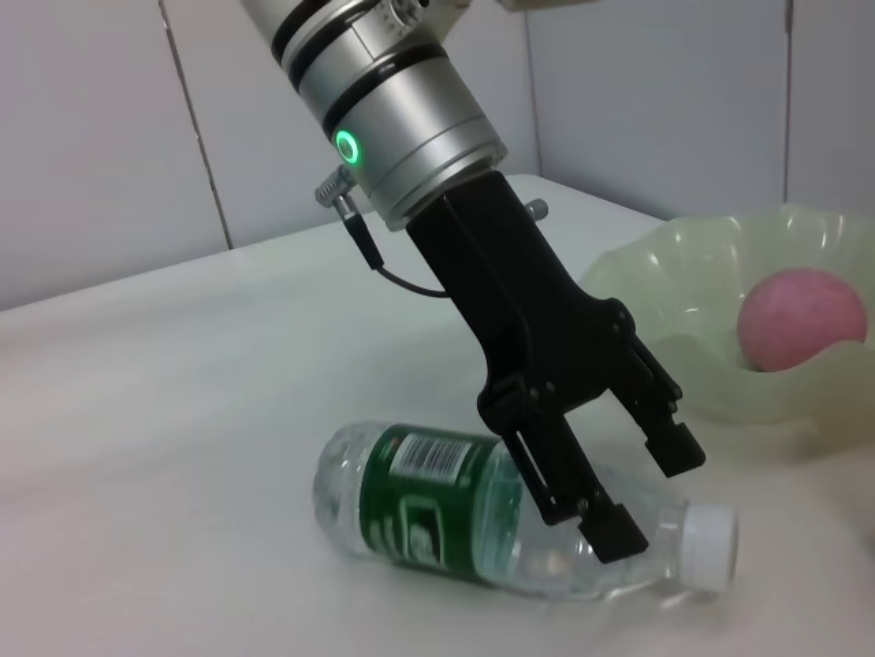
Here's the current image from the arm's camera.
What's your best estimate of how long the white cap @ (x=708, y=544) is? Reply in plain English.
Answer: It measures roughly 3.3 cm.
I'm curious how wide the white cap @ (x=708, y=544) is. Reply in plain English.
Answer: I'd say 2.0 cm.
What's the depth to the bottle @ (x=424, y=498)? Reply in plain English.
Answer: I'd say 35.0 cm.
